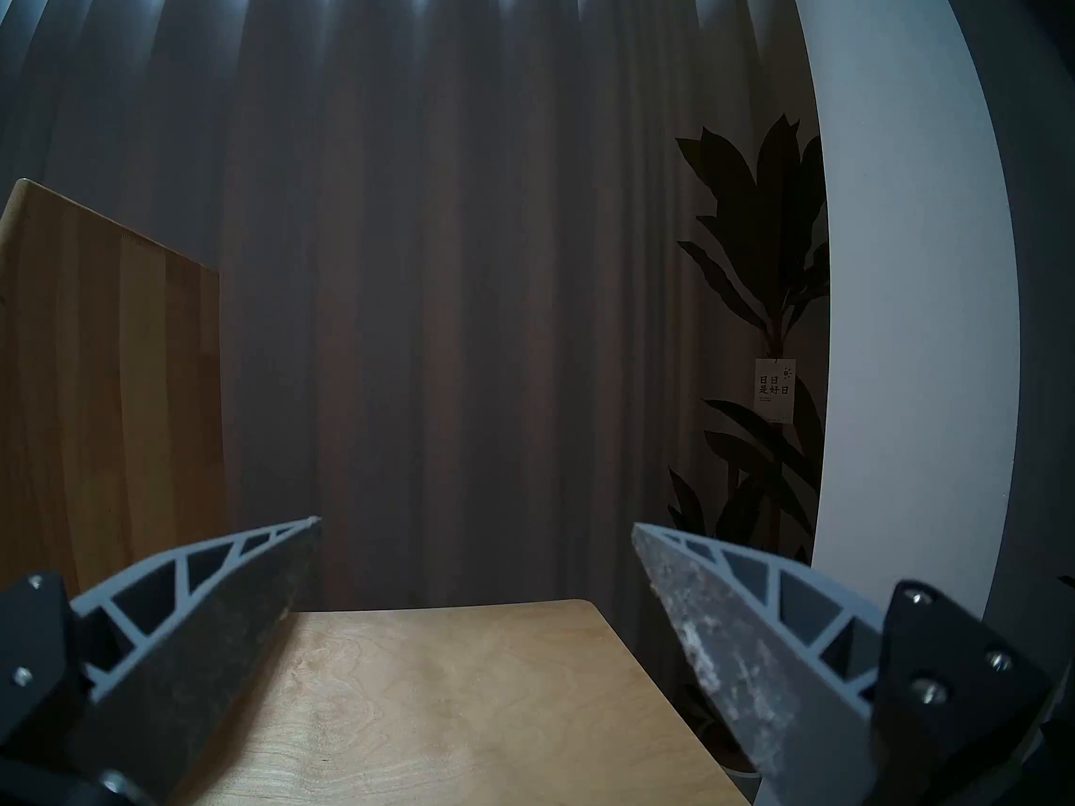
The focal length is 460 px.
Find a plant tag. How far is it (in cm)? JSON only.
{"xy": [772, 372], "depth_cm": 85.2}
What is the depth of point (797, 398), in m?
0.831
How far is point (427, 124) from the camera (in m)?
1.010
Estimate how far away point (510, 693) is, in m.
0.387
